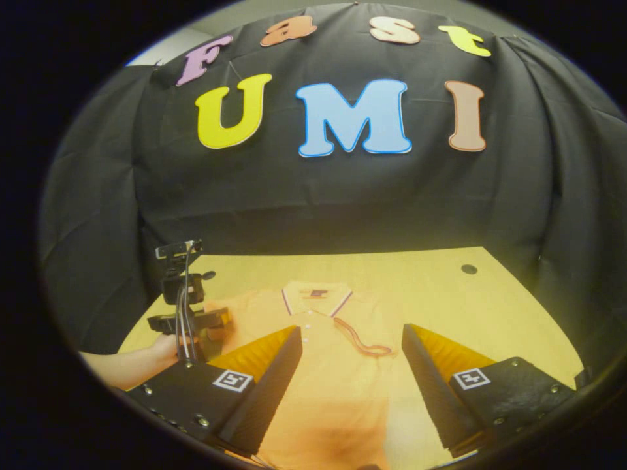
- Let me know the depth of the spot at 426,205. (Unit: millimetres) Answer in JSON.
- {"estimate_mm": 593}
- Let me know the depth of the collar seen at 315,295. (Unit: millimetres) Answer in JSON.
- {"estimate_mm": 483}
- Let me know the depth of the spot at 397,158. (Unit: millimetres) Answer in JSON.
- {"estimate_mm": 553}
